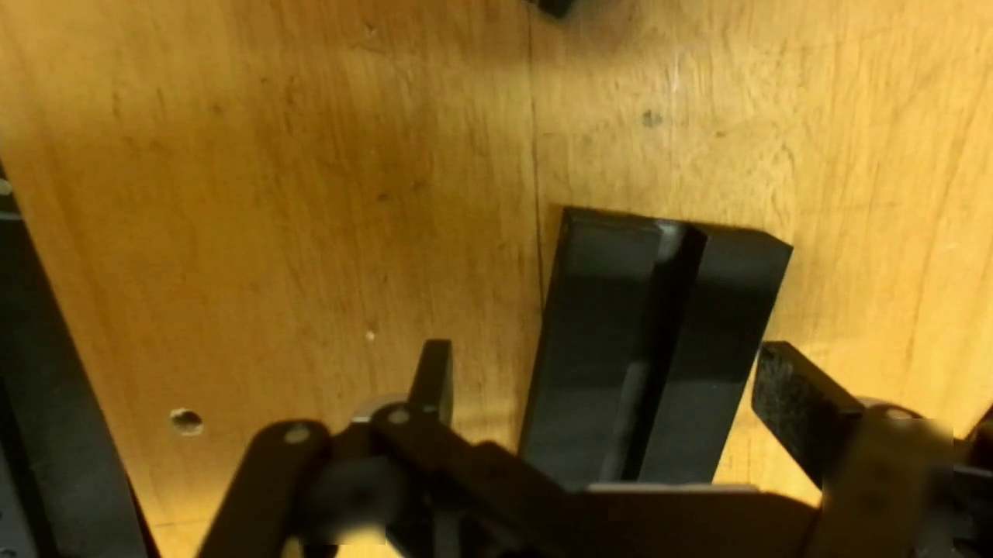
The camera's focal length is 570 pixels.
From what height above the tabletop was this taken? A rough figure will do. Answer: The lens's height over the tabletop is 16 cm.
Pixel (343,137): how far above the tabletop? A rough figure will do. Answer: Measured up from the tabletop, pixel (343,137) is at 0 cm.
